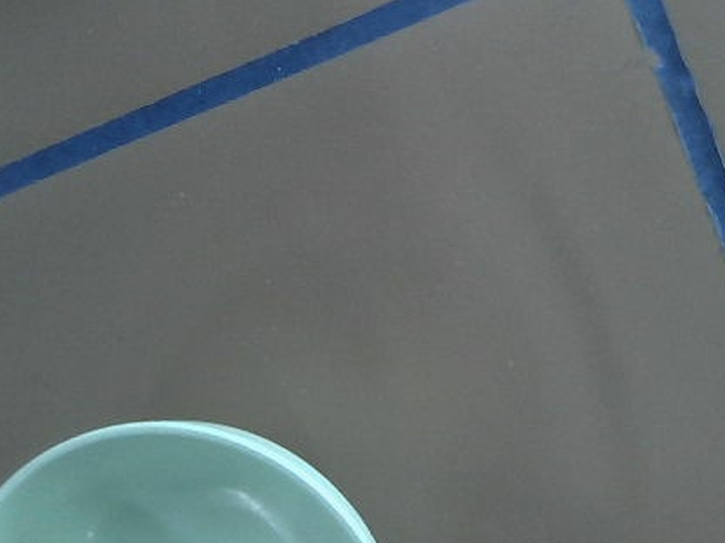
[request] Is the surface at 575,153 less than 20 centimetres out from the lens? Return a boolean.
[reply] False
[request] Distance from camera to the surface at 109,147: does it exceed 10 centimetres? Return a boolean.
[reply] True
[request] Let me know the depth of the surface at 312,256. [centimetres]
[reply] Approximately 26.8 centimetres.
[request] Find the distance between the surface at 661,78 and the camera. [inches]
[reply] Approximately 9.9 inches.
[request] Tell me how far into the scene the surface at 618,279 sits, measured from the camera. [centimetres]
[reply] Approximately 25.7 centimetres.
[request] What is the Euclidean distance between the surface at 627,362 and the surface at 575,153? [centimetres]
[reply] Approximately 6.8 centimetres.
